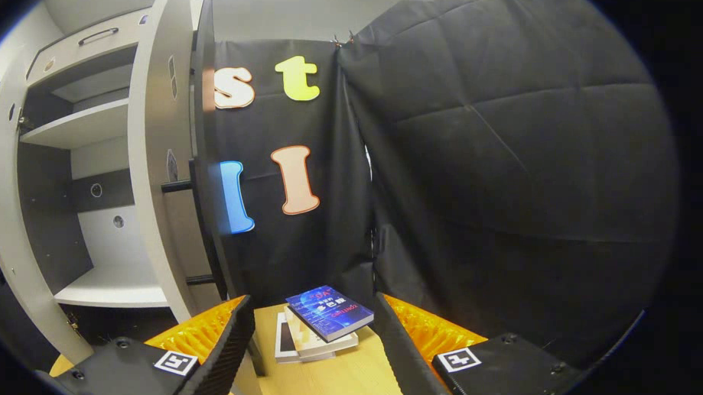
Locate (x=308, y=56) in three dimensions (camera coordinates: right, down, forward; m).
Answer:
(-0.183, -0.794, 1.020)

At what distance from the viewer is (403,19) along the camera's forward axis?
2.239ft

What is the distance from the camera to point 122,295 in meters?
0.315

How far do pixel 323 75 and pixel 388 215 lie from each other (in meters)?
0.811

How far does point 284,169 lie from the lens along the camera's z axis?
975 mm

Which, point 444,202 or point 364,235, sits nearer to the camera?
point 444,202

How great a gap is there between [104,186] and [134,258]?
24.5 cm

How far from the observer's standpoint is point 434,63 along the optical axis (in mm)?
625

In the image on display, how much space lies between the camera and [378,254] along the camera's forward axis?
3.550 feet

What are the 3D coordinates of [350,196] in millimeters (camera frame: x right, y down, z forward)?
(-2, -4, 1091)

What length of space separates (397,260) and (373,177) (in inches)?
16.62

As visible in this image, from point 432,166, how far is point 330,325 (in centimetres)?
61.2

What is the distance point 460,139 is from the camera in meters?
0.622

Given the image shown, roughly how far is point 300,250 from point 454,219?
2.145ft

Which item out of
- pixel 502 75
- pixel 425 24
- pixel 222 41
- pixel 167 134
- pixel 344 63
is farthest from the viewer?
pixel 344 63

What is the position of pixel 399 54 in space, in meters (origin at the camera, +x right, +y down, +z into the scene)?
(0.195, -0.575, 0.737)

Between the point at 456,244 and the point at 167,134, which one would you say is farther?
the point at 456,244

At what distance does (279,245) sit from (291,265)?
123 millimetres

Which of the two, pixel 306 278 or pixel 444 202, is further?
pixel 306 278

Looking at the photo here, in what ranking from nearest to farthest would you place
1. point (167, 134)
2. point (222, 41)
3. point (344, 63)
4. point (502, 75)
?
point (167, 134) < point (502, 75) < point (222, 41) < point (344, 63)

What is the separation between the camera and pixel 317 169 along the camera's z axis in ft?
3.482

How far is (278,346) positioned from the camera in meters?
0.578

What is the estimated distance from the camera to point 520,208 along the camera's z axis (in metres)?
0.510
